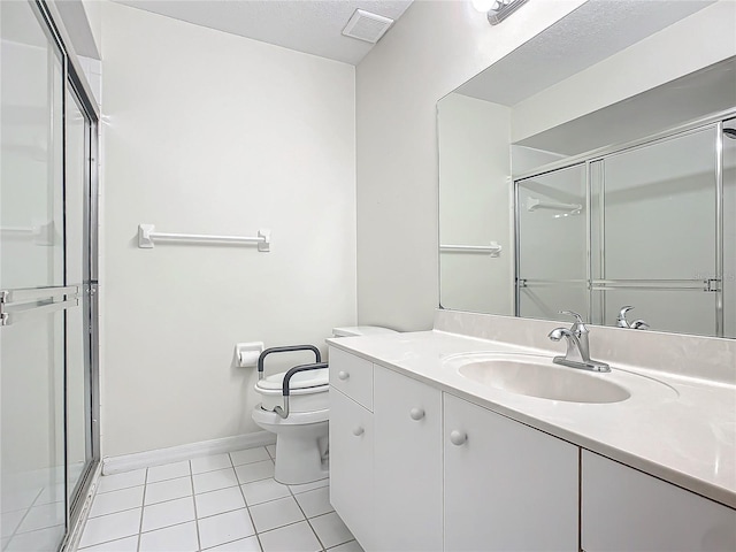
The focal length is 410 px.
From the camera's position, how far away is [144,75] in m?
2.06

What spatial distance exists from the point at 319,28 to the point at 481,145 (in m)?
1.22

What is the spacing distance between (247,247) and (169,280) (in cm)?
43

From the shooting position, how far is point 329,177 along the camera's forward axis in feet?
8.24

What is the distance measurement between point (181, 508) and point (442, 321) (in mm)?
1346

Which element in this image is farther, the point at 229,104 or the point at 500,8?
the point at 229,104

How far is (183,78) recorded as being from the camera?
2.15 metres

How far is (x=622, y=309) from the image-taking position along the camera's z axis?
1.11m

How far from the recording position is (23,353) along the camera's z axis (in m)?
1.06

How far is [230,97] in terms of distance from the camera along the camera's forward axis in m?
2.25

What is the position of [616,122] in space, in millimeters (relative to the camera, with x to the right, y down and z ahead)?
(686, -423, 1118)

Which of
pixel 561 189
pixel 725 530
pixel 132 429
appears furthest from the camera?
pixel 132 429

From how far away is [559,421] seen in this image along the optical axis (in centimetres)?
68

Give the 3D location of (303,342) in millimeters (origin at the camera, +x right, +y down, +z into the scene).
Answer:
(-389, 396, 2430)

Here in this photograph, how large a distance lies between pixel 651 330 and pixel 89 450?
2263 millimetres

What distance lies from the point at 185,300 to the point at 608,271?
6.31ft

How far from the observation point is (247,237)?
226cm

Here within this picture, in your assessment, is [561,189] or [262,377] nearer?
[561,189]

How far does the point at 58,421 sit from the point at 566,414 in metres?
1.51

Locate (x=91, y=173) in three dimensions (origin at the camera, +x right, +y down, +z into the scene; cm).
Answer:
(-130, -49, 191)

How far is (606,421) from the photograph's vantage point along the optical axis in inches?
26.5

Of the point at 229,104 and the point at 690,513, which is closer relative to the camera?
the point at 690,513

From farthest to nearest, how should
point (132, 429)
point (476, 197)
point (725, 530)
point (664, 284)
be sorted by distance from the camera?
point (132, 429), point (476, 197), point (664, 284), point (725, 530)
